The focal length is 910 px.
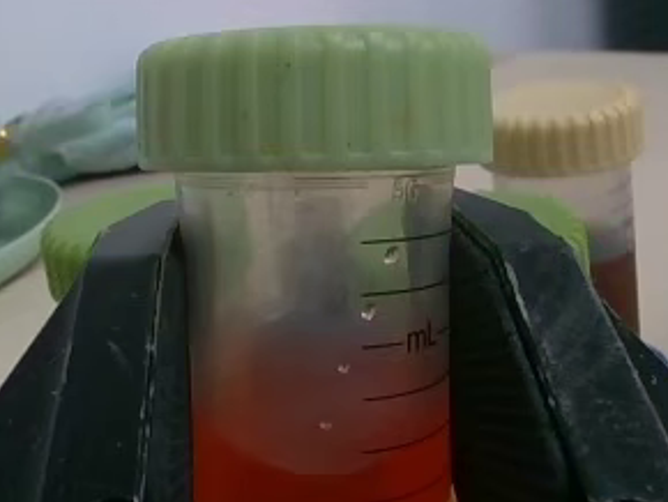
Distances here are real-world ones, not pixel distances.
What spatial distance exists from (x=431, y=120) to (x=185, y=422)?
1.35 inches

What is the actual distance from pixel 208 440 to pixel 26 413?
0.027 metres

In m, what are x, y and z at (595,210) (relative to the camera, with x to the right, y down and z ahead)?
(0.054, -0.009, 0.197)

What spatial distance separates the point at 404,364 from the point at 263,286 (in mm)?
14

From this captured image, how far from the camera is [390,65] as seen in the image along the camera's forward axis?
0.249 feet

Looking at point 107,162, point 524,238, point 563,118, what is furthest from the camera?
point 107,162

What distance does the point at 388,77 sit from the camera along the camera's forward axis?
0.076 m

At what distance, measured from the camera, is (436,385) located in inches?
3.45

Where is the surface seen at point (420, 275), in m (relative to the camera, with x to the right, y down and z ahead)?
(0.008, 0.002, 0.084)

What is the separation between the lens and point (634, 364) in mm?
71

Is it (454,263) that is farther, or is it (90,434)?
(454,263)

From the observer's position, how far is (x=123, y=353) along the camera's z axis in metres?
0.069

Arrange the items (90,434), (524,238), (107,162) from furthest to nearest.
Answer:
(107,162) > (524,238) > (90,434)

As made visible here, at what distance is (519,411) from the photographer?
0.070 m

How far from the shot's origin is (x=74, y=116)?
0.622 meters

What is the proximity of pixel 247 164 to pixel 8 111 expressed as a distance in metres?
0.622

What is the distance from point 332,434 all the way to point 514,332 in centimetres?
2.1

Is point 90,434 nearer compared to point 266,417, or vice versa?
point 90,434

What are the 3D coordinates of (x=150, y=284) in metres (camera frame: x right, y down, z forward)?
(-0.016, 0.003, 0.077)

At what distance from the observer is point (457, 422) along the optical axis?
0.285 feet

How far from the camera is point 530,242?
0.270 ft
